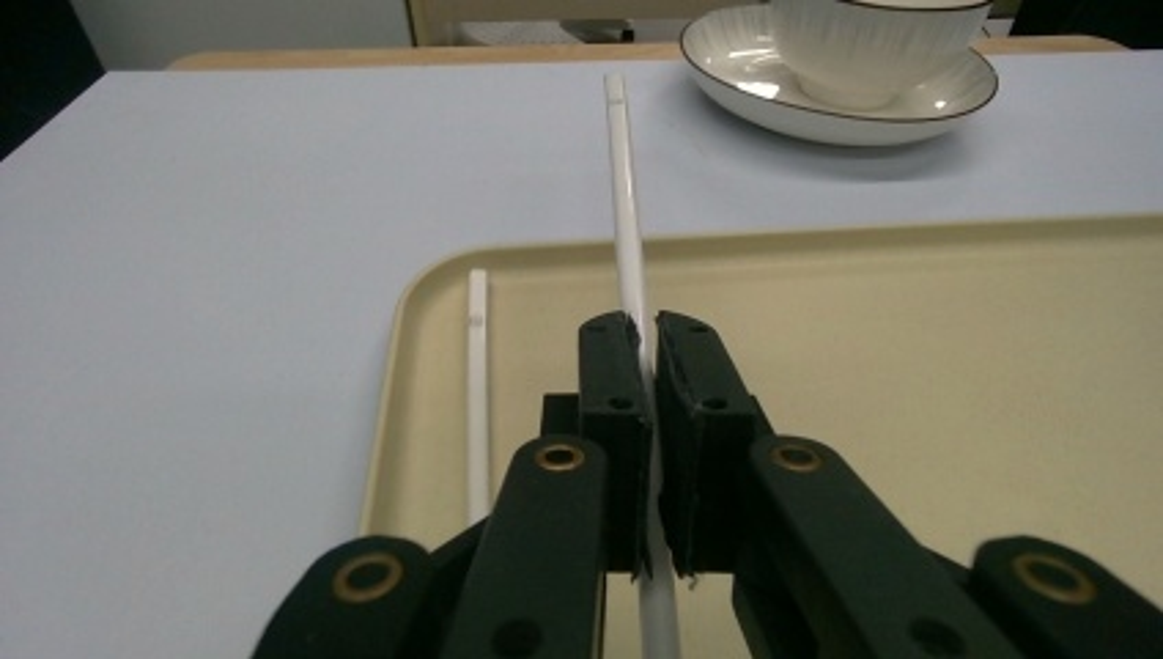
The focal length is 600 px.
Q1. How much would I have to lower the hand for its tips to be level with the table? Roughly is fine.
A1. Approx. 7 centimetres

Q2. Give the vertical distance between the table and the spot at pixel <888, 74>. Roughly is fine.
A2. Approx. 4 centimetres

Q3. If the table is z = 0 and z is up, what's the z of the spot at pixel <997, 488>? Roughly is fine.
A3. Approx. 0 centimetres

